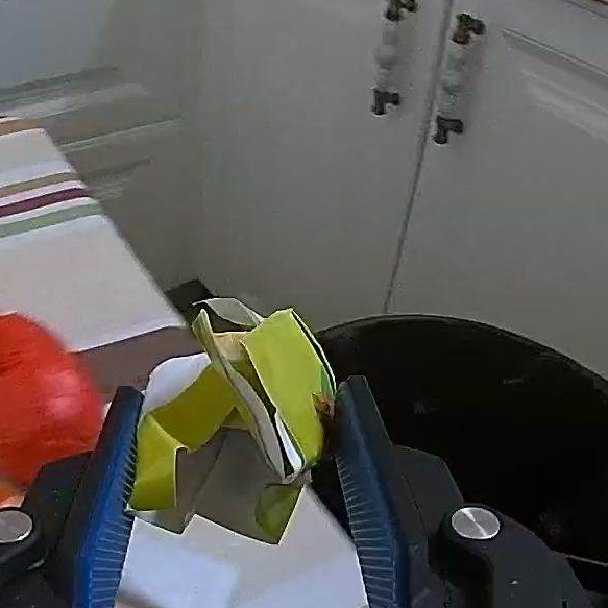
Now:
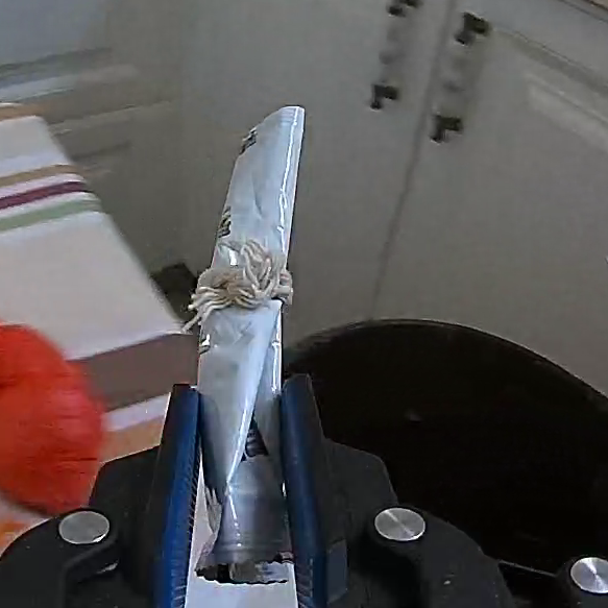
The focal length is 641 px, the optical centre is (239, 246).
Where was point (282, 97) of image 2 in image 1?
[287, 108]
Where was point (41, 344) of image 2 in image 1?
[39, 331]
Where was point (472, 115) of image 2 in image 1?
[474, 115]
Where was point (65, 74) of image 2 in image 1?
[73, 94]
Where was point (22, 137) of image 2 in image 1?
[28, 148]
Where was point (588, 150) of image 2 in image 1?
[590, 143]
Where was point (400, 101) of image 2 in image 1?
[403, 105]
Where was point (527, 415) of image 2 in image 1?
[538, 408]
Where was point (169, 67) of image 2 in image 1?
[177, 84]
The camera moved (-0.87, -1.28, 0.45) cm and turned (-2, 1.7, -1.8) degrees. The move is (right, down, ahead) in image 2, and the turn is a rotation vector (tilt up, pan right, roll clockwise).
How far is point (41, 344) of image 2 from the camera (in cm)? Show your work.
In image 1: (39, 331)
Lens distortion: too large to triangulate
Estimated depth ≈ 19.3 cm
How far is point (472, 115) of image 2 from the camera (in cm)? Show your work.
In image 1: (474, 115)
Lens distortion: too large to triangulate
Estimated depth ≈ 51.5 cm
